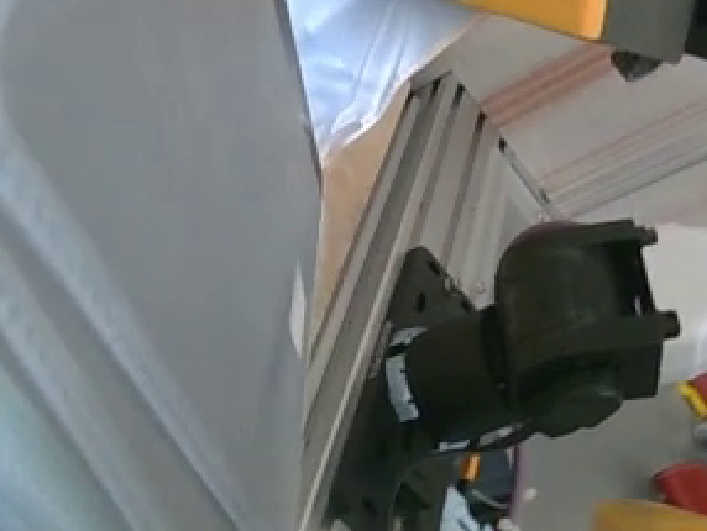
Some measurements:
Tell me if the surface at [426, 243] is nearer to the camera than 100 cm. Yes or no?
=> Yes
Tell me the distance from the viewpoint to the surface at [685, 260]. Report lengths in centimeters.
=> 44.7 cm
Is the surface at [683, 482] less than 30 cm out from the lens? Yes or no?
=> No
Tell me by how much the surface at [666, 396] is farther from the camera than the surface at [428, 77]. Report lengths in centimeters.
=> 12.7 cm
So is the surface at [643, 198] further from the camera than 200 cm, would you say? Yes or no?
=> No
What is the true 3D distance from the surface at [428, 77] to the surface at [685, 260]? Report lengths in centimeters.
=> 32.6 cm
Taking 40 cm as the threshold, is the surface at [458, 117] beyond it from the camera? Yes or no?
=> Yes
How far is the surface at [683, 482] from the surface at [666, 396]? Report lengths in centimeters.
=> 11.7 cm
